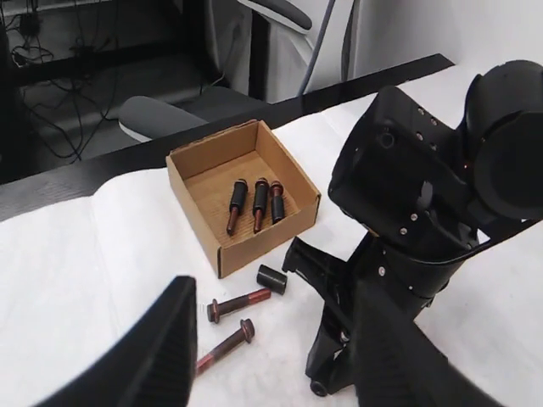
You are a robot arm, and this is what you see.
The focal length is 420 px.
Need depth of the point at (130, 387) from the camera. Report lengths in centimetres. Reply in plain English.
The point at (130, 387) appears at a camera distance of 7.3 cm.
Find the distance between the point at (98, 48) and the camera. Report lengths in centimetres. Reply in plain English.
The point at (98, 48) is at a depth of 196.1 cm.
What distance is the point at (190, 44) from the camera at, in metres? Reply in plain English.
From the viewpoint of this photo, the point at (190, 44) is 2.120 m away.
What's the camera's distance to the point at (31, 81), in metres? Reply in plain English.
The distance from the camera to the point at (31, 81) is 1.818 m.
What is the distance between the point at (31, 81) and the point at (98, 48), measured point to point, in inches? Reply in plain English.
Measured in 3D, the distance from the point at (31, 81) to the point at (98, 48) is 13.0 in.
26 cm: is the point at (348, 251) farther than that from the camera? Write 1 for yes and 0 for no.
1
